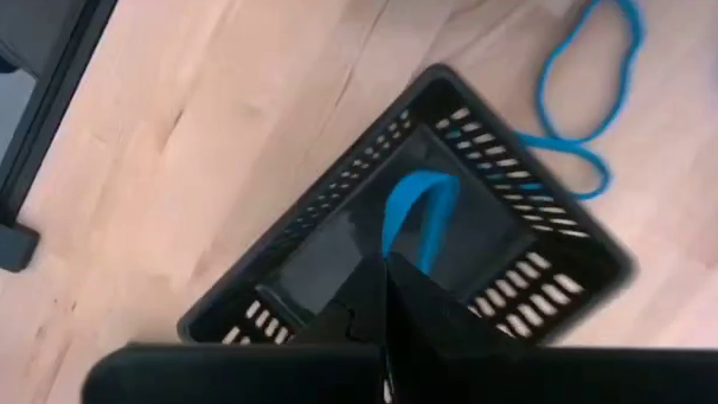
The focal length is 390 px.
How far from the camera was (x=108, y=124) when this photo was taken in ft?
0.673

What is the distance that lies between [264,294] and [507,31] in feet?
0.600

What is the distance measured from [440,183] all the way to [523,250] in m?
0.055

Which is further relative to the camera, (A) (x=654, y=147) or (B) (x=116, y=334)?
(B) (x=116, y=334)

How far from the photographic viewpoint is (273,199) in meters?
0.206

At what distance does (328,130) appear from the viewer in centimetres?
19.9

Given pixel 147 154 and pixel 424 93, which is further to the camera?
pixel 147 154

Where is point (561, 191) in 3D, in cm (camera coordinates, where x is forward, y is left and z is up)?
(14.5, -7.6, 0.4)

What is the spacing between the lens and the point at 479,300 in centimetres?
20.0

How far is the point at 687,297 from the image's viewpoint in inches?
7.97

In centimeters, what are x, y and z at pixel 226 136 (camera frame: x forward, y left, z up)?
(20.2, 7.0, 3.5)

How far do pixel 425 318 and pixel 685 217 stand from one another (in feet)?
0.657

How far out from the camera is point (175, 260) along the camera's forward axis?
0.705 ft

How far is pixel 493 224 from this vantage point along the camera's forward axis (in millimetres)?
199

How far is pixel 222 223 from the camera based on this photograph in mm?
210

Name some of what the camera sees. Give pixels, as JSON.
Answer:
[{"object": "small black mesh tray", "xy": [450, 242]}]

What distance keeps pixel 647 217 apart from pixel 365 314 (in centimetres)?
19.5
